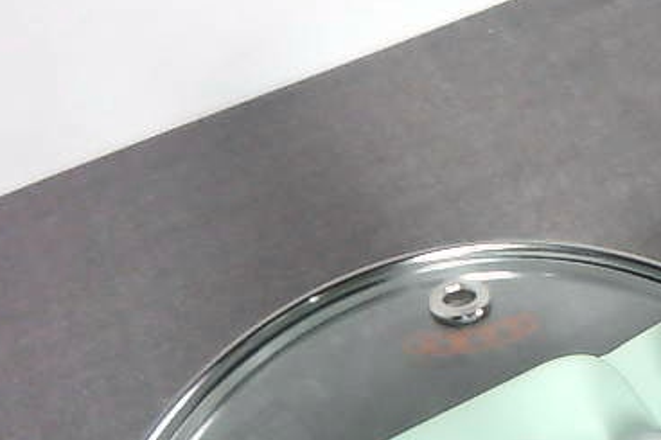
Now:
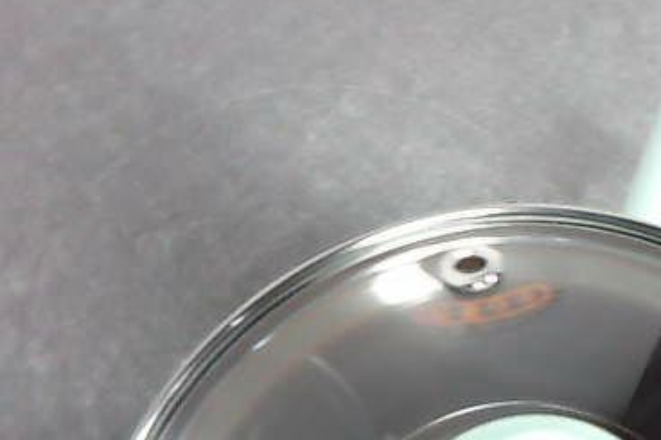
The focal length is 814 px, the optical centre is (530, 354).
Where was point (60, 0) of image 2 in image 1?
[571, 30]
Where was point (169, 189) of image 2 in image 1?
[628, 157]
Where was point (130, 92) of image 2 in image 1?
[610, 95]
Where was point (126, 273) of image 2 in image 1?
[599, 199]
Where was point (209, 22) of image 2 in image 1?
[660, 62]
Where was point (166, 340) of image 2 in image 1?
[619, 241]
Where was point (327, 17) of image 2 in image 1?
out of view
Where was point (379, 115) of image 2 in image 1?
out of view
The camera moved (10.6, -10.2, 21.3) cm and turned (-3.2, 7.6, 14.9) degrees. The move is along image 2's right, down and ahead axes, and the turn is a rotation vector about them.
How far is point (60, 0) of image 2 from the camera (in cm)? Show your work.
In image 1: (571, 30)
Lens distortion: small
Corrected for the turn = (571, 30) rotated by (3.2, -7.6, -14.9) degrees = (370, -12)
Disparity in x = 370 - 60 = 310 px
Pixels from centre = 370 - 530 = -160 px
Depth = (focal length * move right - pixels from centre * move ahead) / disparity = (814 * 10.6 - (-160) * 21.3) / 310 = (8628.4 - (-3408)) / 310 = 12036.4 / 310 = 38.8 cm
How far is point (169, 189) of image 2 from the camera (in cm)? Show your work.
In image 1: (628, 157)
Lens distortion: small
Corrected for the turn = (628, 157) rotated by (3.2, -7.6, -14.9) degrees = (461, 104)
Disparity in x = 461 - 169 = 292 px
Pixels from centre = 461 - 530 = -69 px
Depth = (focal length * move right - pixels from centre * move ahead) / disparity = (814 * 10.6 - (-69) * 21.3) / 292 = (8628.4 - (-1469.7)) / 292 = 10098.1 / 292 = 34.6 cm
